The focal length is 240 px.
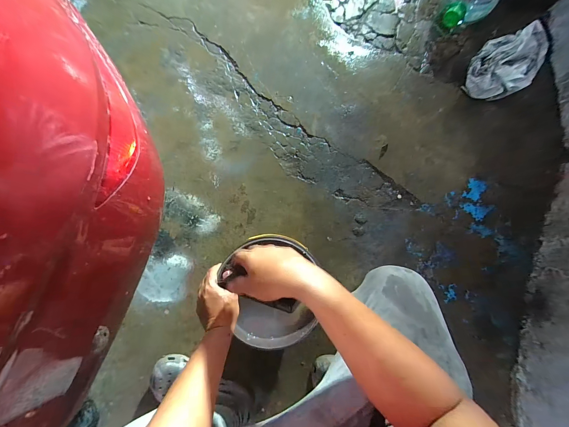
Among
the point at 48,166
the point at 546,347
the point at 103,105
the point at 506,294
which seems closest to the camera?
the point at 48,166

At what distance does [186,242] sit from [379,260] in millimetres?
592

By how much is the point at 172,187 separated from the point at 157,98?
282 millimetres

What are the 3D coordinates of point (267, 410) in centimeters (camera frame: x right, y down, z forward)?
(-4.7, 55.9, 68.9)

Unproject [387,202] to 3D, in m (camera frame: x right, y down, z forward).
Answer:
(0.325, -0.034, 0.762)

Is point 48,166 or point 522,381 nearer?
point 48,166

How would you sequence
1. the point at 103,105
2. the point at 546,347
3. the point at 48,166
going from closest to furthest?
the point at 48,166 < the point at 103,105 < the point at 546,347

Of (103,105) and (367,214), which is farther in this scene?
(367,214)

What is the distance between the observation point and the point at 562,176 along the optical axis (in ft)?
2.546

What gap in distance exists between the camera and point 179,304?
2.351ft

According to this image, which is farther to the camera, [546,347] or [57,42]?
[546,347]

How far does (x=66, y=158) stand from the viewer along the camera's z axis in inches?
8.43

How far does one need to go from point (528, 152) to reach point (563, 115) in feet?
0.674

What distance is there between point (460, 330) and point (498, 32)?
968 mm

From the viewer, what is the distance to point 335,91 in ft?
2.588

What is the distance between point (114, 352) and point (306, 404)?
60.6cm

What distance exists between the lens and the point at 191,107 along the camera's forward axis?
76.1cm

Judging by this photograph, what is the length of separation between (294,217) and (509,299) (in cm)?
69.9

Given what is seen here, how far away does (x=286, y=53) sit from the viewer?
2.583ft

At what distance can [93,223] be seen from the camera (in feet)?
0.894

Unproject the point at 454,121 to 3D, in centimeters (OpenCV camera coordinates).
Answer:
(60.3, -32.6, 85.7)

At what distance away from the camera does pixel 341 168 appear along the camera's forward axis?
2.499ft

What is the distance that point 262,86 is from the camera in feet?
2.537
